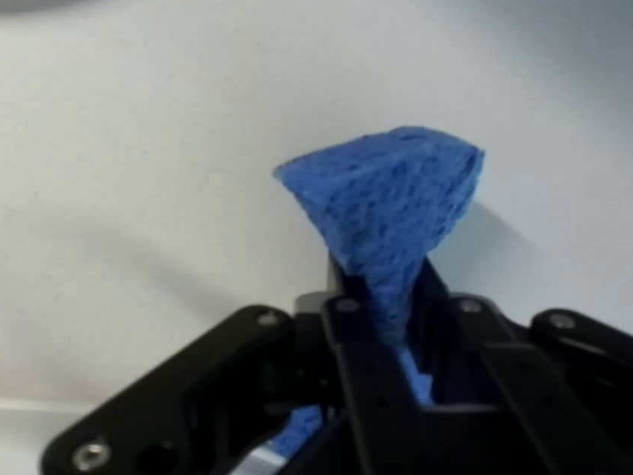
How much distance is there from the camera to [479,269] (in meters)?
0.207

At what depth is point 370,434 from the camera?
0.080m

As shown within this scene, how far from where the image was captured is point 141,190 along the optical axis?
17.1cm

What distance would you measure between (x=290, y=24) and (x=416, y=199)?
82 millimetres

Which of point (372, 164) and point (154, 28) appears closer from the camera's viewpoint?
point (372, 164)

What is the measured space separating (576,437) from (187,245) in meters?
0.125

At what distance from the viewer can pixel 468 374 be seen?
0.116 metres

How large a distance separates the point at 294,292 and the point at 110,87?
0.292 ft

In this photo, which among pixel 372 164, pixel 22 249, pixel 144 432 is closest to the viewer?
pixel 144 432

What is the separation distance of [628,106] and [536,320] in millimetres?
137

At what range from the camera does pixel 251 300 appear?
18.2cm

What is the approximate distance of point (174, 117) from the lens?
174 millimetres

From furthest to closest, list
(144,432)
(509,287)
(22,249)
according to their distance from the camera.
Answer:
1. (509,287)
2. (22,249)
3. (144,432)

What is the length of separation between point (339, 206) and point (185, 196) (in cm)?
6.1

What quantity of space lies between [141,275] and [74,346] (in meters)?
0.030

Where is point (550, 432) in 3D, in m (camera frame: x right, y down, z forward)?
(0.034, 0.028, 0.084)

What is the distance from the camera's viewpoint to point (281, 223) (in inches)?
7.28

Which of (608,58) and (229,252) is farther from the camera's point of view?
(608,58)

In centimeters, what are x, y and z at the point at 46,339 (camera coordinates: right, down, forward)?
(-8.3, 3.1, 16.3)

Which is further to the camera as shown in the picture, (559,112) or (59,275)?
(559,112)

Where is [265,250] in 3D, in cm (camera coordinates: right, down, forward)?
(-1.7, 0.4, 18.3)

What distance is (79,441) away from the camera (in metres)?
0.084

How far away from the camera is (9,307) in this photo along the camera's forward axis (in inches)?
6.30
